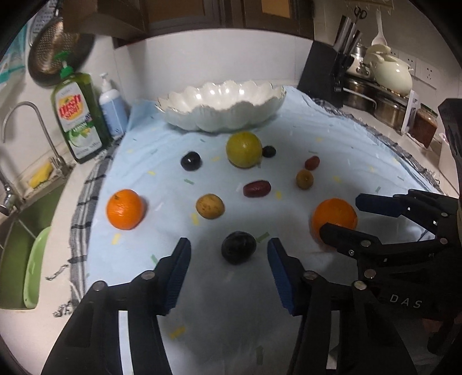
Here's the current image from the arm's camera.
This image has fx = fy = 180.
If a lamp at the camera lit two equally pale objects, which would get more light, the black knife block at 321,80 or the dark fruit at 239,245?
The dark fruit

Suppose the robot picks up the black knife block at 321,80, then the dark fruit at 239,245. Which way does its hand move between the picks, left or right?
Left

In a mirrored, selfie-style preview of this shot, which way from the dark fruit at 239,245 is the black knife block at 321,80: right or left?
Left

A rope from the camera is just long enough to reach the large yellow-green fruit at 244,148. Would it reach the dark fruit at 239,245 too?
Yes

